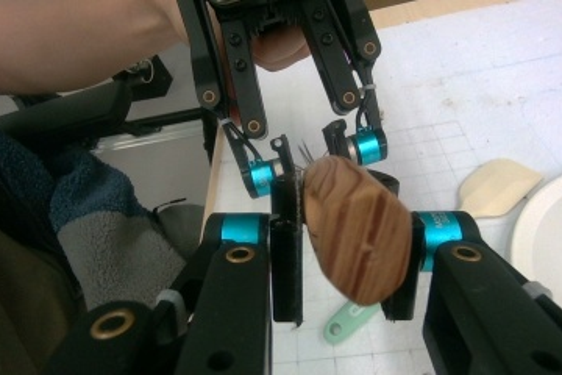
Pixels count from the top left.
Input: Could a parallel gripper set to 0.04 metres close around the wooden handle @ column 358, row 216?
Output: Yes.
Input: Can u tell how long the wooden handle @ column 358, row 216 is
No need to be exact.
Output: About 0.03 metres.
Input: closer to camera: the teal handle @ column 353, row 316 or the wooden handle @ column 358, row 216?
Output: The wooden handle.
